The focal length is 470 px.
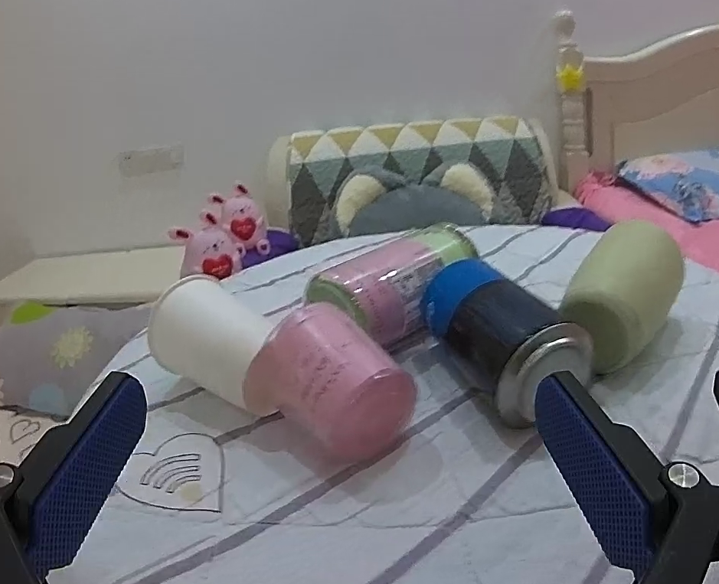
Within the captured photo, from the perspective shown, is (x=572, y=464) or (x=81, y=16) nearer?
(x=572, y=464)

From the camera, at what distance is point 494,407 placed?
0.783ft

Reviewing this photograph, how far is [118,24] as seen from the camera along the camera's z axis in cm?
116.7

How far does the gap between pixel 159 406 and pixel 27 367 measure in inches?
37.40

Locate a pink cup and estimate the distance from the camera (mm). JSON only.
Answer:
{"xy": [333, 394], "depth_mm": 216}

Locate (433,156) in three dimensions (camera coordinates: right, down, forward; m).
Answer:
(0.186, -0.332, 1.125)

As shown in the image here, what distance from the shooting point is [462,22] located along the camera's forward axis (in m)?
1.130

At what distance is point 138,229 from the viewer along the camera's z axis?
1.461m

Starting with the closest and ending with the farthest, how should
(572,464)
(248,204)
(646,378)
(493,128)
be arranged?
(572,464) < (646,378) < (248,204) < (493,128)

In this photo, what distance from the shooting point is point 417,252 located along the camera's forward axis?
0.340 metres

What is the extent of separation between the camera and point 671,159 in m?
1.101

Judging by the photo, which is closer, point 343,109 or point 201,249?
point 201,249

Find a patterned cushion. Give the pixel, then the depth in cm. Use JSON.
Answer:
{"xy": [416, 170], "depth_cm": 111.7}

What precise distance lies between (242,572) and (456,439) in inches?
5.08

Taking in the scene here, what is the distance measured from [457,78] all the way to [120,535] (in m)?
1.296

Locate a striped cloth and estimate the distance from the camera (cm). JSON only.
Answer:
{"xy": [348, 539], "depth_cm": 18.6}

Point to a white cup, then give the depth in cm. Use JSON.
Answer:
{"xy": [207, 340], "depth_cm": 26.5}

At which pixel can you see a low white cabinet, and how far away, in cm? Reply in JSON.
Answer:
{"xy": [80, 275], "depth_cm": 129.5}

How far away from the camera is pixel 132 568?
0.546 feet

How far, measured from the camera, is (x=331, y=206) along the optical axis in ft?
3.691

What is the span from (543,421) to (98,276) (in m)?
1.434

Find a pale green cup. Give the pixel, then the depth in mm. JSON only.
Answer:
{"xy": [624, 295], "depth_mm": 249}

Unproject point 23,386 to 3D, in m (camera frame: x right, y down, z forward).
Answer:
(-0.805, 0.256, 0.920)
